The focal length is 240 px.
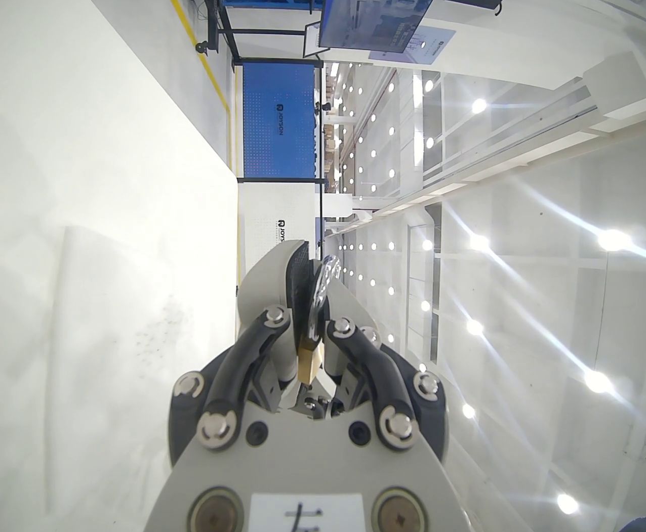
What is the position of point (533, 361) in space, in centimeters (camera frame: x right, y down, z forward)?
(432.1, 196.0, 484.5)

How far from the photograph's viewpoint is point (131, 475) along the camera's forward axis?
0.22 metres

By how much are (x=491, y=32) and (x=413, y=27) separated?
1.21 metres

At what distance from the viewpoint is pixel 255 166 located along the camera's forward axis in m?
2.93

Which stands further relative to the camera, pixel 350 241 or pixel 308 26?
pixel 350 241

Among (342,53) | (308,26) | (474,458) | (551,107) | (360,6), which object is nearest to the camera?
(360,6)

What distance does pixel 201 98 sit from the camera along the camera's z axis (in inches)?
74.81

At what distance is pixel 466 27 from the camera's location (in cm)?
220.0

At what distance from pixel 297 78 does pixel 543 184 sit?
505.1 cm

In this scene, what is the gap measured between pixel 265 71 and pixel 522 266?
5.89 m

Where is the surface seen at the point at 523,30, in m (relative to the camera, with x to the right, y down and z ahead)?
(2.014, -2.363, 2.170)

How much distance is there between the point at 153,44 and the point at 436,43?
2772 millimetres

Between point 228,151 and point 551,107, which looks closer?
point 228,151

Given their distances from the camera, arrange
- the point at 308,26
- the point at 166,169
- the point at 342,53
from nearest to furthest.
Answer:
the point at 166,169 → the point at 308,26 → the point at 342,53

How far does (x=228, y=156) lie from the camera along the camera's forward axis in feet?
8.79

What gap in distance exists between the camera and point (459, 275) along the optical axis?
6.35 m

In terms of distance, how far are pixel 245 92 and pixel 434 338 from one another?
7.23 meters

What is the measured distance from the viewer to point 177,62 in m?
1.49

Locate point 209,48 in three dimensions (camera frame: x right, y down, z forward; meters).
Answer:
(-0.906, -1.738, 1.789)

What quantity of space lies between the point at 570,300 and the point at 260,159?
5806mm

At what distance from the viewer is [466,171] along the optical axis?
5.56 metres

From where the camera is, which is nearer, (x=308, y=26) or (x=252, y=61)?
(x=308, y=26)

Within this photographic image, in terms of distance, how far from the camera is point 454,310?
254.04 inches
